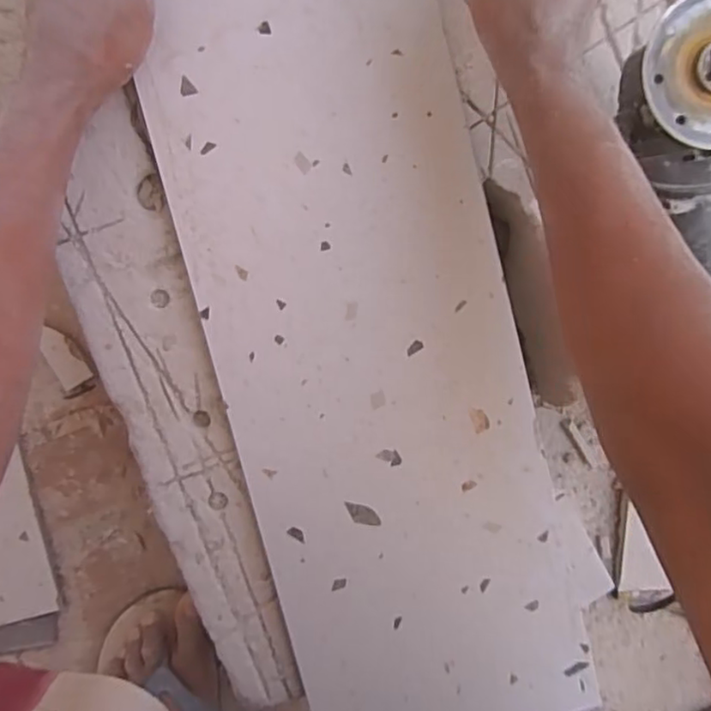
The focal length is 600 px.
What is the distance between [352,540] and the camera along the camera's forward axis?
43.4cm

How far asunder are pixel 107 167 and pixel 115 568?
34.1 cm

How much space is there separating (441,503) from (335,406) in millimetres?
104

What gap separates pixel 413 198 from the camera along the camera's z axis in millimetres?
400

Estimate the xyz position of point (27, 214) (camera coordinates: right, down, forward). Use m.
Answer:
(-0.175, -0.075, 0.307)

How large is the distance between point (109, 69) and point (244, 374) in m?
0.203

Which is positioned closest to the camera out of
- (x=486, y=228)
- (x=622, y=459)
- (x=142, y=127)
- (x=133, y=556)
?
(x=622, y=459)

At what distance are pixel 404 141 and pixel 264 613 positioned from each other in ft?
1.126

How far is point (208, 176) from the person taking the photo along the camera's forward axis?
0.376 meters

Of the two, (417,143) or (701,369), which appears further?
(417,143)

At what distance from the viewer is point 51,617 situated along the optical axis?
519 millimetres

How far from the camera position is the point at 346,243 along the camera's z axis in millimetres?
400

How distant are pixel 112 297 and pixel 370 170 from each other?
19.1 cm

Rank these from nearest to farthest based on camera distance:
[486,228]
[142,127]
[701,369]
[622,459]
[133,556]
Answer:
[701,369], [622,459], [142,127], [486,228], [133,556]

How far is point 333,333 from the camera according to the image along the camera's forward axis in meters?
0.409

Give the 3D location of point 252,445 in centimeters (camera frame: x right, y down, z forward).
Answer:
(-7.0, 6.0, 41.3)

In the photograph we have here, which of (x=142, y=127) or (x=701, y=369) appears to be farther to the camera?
(x=142, y=127)

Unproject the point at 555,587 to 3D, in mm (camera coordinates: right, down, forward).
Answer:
(142, 164, 463)

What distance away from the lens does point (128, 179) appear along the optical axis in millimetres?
378

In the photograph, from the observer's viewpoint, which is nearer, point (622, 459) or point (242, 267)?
point (622, 459)

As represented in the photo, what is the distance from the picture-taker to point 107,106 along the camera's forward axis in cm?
36.5

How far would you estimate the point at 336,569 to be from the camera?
43.6 cm

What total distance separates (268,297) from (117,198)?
0.387 feet
